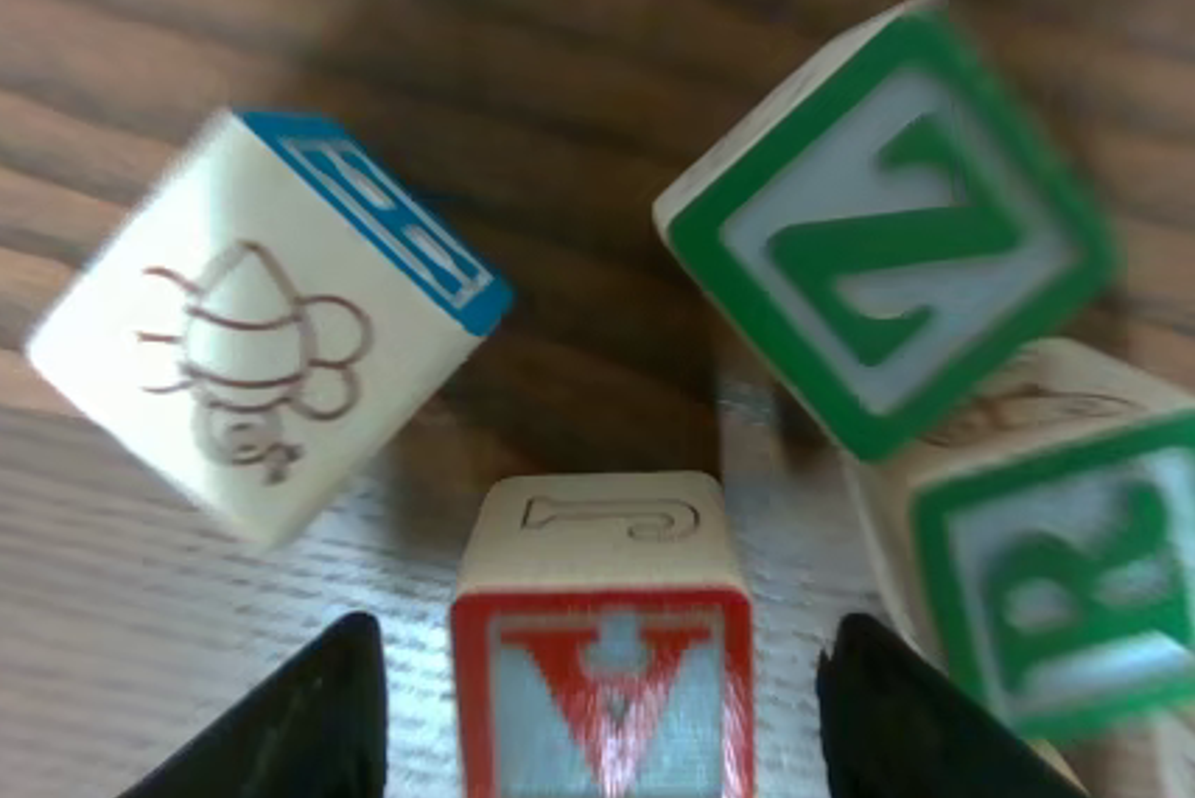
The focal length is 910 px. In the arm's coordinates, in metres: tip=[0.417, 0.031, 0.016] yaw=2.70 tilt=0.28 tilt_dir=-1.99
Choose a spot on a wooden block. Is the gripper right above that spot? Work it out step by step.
Wooden block: pixel (600, 603)
Where the gripper would land: (588, 669)
Offset right in the picture ≈ 0.002 m
Offset up in the picture ≈ 0.011 m
Picture right, in the arm's axes = (cos(yaw), sin(yaw)) = (cos(2.70), sin(2.70)) = (-0.904, 0.427)
Picture up, in the arm's axes = (-sin(yaw), cos(yaw)) = (-0.427, -0.904)
Move = offset right · picture right + offset up · picture up = 0.002 · (-0.904, 0.427) + 0.011 · (-0.427, -0.904) = (-0.007, -0.009) m
Target = tip + move = (0.417, 0.031) + (-0.007, -0.009) = (0.410, 0.022) m
Length of the move = √((-0.007)² + (-0.009)²) = 0.011 m
Lined up (within 0.02 m)? 0.011 < 0.02, so yes
